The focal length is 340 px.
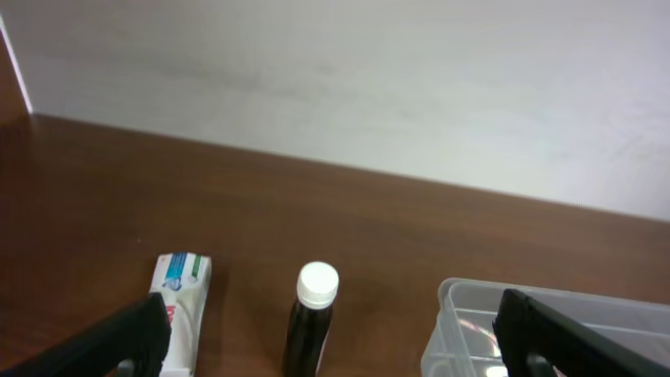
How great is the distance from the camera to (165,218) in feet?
1.44

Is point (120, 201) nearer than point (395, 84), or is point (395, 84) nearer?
point (120, 201)

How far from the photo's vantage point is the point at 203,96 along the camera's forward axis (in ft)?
1.94

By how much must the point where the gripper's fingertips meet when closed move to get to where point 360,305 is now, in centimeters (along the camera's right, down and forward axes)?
(2.7, 9.3, 27.6)

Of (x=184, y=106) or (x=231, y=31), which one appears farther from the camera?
(x=184, y=106)

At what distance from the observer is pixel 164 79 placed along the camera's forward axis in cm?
57.9

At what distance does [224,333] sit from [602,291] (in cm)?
48.5

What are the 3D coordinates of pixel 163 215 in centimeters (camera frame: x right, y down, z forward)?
(-22.5, 3.4, 44.1)

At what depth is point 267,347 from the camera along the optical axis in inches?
12.31

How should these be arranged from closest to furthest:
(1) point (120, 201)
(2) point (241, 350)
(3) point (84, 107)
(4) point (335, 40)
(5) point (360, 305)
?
(2) point (241, 350) → (5) point (360, 305) → (1) point (120, 201) → (4) point (335, 40) → (3) point (84, 107)

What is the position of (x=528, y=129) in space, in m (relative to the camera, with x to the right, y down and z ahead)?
(0.332, -0.104, 0.584)

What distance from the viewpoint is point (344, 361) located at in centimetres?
31.3

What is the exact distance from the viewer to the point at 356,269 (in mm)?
415

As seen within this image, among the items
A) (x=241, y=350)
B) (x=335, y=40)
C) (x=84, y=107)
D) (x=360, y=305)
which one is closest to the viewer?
(x=241, y=350)

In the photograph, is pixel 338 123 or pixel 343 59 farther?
pixel 338 123

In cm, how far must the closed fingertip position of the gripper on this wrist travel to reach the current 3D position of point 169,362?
22.9

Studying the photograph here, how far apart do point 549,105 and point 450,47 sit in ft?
0.65

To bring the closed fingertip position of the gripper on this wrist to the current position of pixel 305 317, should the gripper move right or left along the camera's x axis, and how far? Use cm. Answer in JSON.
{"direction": "left", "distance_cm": 2.2}

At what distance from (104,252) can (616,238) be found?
769mm

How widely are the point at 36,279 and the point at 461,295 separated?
15.88 inches

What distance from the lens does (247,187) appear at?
1.728 ft

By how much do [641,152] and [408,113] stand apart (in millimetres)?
418

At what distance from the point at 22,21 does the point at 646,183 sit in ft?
3.67

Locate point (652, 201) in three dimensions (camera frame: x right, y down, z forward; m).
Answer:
(0.604, 0.023, 0.642)

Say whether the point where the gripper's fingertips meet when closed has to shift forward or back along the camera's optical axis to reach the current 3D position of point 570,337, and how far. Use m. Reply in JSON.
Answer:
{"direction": "back", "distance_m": 0.028}

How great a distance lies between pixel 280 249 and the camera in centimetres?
42.3

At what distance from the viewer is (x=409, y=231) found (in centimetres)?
49.7
